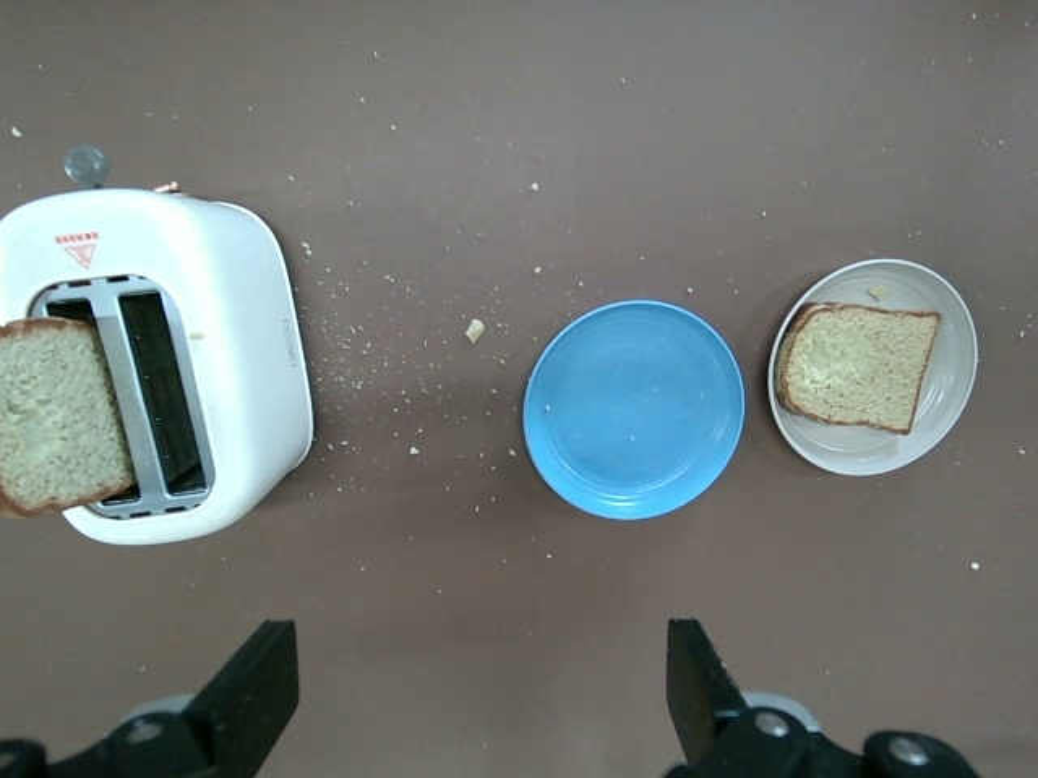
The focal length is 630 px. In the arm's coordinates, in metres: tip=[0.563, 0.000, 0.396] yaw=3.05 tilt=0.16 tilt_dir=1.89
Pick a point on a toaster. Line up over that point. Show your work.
Toaster: pixel (179, 276)
Where the gripper would land: (483, 362)
Error right in the picture ≈ -0.178 m
Error up in the picture ≈ 0.086 m
Picture right, in the arm's axes = (cos(yaw), sin(yaw)) = (cos(3.05), sin(3.05)) = (-0.996, 0.091)
Picture up, in the arm's axes = (-sin(yaw), cos(yaw)) = (-0.091, -0.996)
Move = error right × picture right + error up × picture up = -0.178 × (-0.996, 0.091) + 0.086 × (-0.091, -0.996) = (0.169, -0.102) m
New position = tip + move = (0.563, 0.000) + (0.169, -0.102) = (0.732, -0.102) m
Distance to move = √(0.169² + (-0.102)²) = 0.197 m
Lined up before moving (within 0.02 m)? 0.197 ≥ 0.02, so no
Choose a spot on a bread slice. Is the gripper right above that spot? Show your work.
Bread slice: pixel (62, 438)
Where the gripper would land: (483, 362)
Error right in the picture ≈ -0.236 m
Error up in the picture ≈ 0.000 m
Picture right, in the arm's axes = (cos(yaw), sin(yaw)) = (cos(3.05), sin(3.05)) = (-0.996, 0.091)
Picture up, in the arm's axes = (-sin(yaw), cos(yaw)) = (-0.091, -0.996)
Move = error right × picture right + error up × picture up = -0.236 × (-0.996, 0.091) + 0.000 × (-0.091, -0.996) = (0.235, -0.021) m
New position = tip + move = (0.563, 0.000) + (0.235, -0.021) = (0.798, -0.021) m
Distance to move = √(0.235² + (-0.021)²) = 0.236 m
Lined up (within 0.02 m)? 0.236 ≥ 0.02, so no
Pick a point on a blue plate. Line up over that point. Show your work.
Blue plate: pixel (636, 397)
Where the gripper would land: (483, 362)
Error right in the picture ≈ 0.137 m
Error up in the picture ≈ -0.036 m
Picture right, in the arm's axes = (cos(yaw), sin(yaw)) = (cos(3.05), sin(3.05)) = (-0.996, 0.091)
Picture up, in the arm's axes = (-sin(yaw), cos(yaw)) = (-0.091, -0.996)
Move = error right × picture right + error up × picture up = 0.137 × (-0.996, 0.091) + (-0.036) × (-0.091, -0.996) = (-0.133, 0.048) m
New position = tip + move = (0.563, 0.000) + (-0.133, 0.048) = (0.430, 0.048) m
Distance to move = √((-0.133)² + 0.048²) = 0.141 m
Lined up before moving (within 0.02 m)? 0.141 ≥ 0.02, so no
